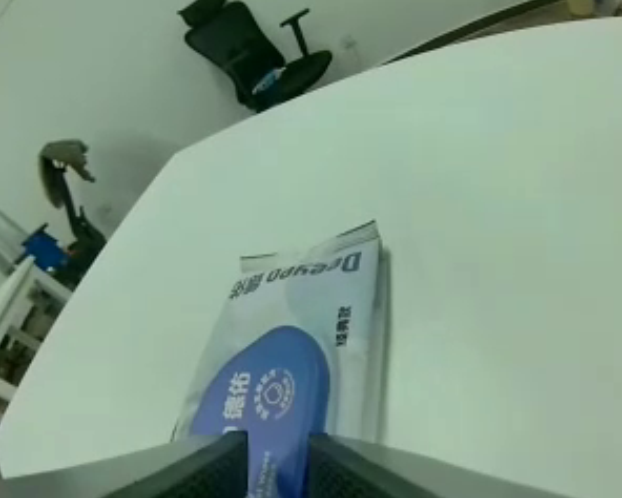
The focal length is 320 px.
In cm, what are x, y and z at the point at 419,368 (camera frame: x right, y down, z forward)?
(5.3, 5.7, 14.5)

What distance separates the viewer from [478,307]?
15.5 centimetres

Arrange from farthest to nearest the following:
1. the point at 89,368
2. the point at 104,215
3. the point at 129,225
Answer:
the point at 104,215 → the point at 129,225 → the point at 89,368

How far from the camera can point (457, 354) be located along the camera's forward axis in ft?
0.469

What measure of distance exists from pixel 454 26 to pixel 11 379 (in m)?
4.577

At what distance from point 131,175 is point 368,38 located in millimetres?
2113

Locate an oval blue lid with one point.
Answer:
(267, 404)

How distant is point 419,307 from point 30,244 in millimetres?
2327

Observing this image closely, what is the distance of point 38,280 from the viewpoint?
1013 mm

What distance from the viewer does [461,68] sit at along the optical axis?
33.1 centimetres

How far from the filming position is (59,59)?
166.8 cm

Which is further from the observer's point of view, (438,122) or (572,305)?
(438,122)

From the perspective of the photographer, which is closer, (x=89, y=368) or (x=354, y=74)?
(x=89, y=368)

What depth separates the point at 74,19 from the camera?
1.547 metres

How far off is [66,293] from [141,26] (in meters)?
1.791

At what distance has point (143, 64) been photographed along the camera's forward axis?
187.0 cm

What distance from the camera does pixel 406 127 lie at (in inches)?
11.71

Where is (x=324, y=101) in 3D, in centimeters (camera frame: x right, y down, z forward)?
(2.2, -21.1, 43.9)
